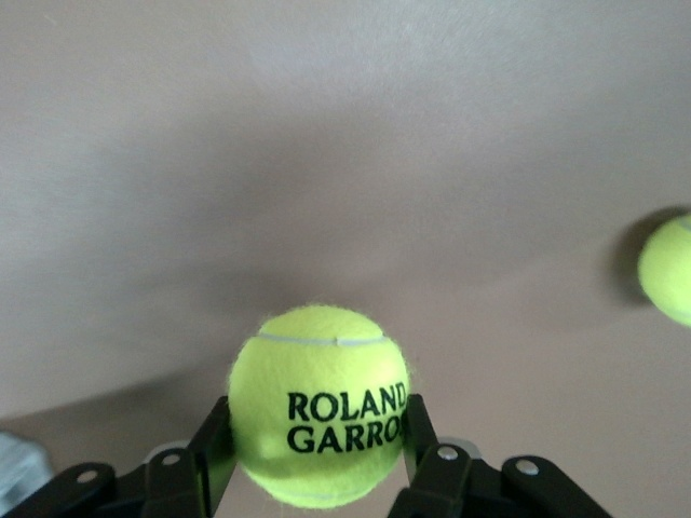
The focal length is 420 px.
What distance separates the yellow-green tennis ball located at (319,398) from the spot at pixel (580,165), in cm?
The distance is about 21.1 cm.
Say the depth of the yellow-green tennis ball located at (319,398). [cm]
12.2 cm from the camera.
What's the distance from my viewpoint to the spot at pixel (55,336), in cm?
The camera is 28.0 cm from the spot at pixel (55,336).
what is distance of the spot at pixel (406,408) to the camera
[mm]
Somewhere near 139 mm.
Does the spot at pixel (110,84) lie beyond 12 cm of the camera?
Yes
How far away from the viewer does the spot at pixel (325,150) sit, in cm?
Its depth is about 23.7 cm.
